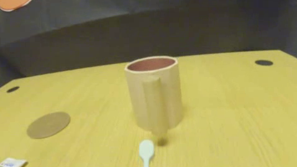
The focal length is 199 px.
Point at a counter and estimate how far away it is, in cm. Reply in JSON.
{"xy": [279, 147], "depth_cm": 21.5}
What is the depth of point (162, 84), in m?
0.264
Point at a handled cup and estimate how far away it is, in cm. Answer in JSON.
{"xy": [154, 92], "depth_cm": 24.1}
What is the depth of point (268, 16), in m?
0.534
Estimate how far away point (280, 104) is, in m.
0.304
